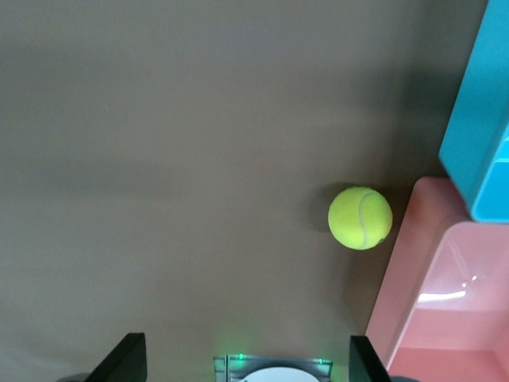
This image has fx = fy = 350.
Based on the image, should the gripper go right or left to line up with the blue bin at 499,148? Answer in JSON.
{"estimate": "right"}

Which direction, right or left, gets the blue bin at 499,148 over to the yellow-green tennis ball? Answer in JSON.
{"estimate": "left"}

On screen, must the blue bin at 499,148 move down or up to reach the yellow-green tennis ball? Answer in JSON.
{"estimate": "down"}

